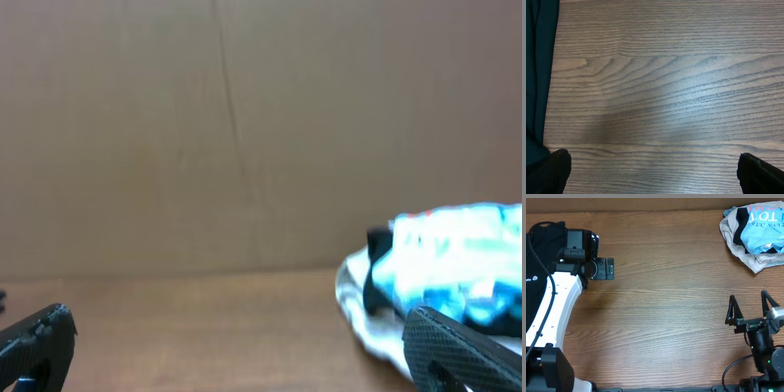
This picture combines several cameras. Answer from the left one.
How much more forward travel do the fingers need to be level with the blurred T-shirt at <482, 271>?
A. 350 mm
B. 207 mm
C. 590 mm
B.
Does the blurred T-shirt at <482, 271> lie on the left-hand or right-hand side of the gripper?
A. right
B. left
A.
